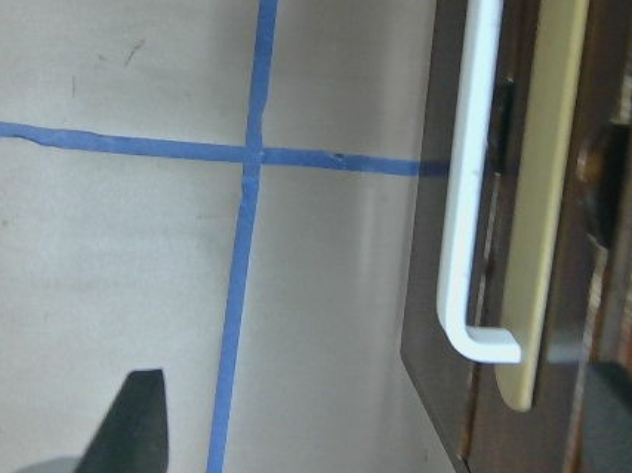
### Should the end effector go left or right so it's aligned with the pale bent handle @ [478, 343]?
right

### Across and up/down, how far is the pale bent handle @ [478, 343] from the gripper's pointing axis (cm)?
4.9 right; 3.3 down

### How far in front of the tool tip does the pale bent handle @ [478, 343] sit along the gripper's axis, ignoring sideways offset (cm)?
9.8

